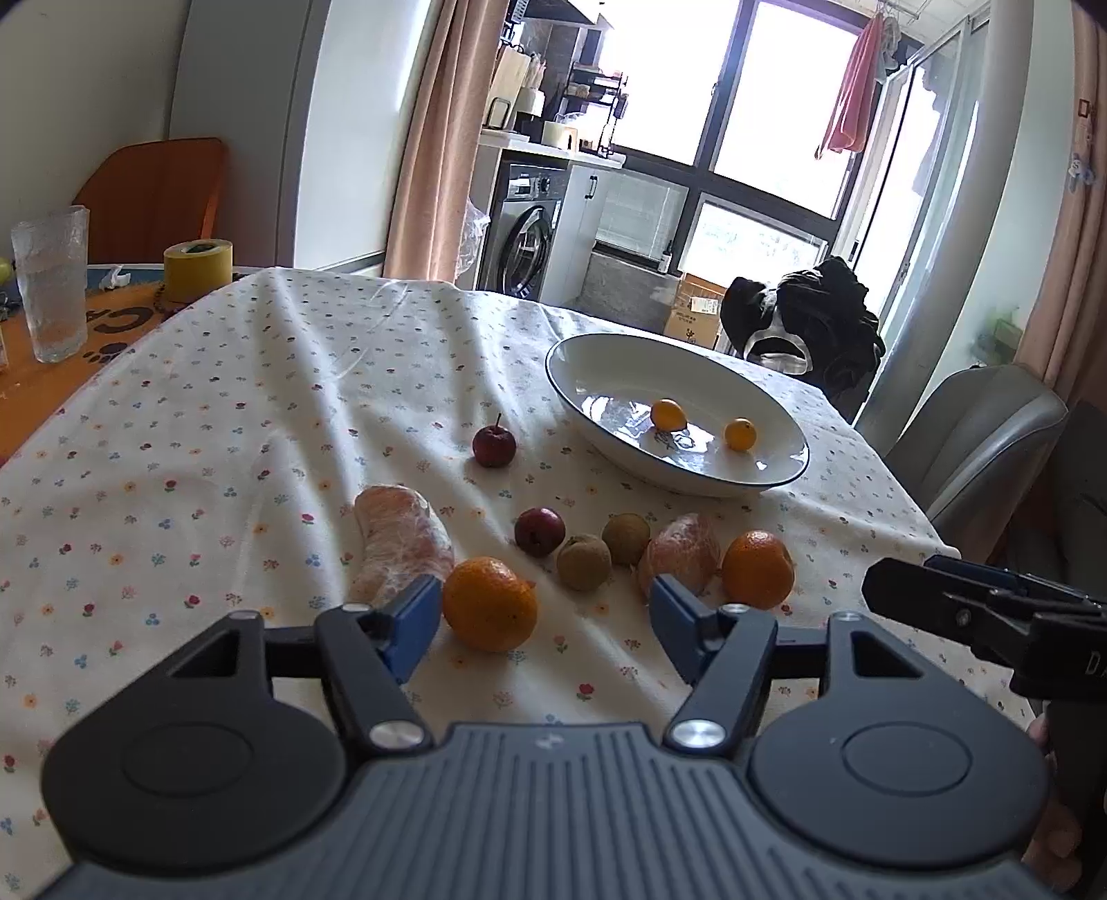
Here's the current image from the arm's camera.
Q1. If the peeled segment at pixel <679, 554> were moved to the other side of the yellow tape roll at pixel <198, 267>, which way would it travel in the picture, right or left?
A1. left

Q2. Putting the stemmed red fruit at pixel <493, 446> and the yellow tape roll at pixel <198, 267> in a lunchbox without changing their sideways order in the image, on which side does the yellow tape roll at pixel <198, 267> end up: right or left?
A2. left

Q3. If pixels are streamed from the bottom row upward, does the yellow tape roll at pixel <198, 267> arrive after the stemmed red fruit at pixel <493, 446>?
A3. yes

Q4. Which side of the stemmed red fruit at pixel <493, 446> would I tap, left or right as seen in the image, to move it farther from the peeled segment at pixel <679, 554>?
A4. right

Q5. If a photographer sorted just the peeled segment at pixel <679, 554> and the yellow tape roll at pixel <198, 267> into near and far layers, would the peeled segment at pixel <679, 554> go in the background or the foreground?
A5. the foreground

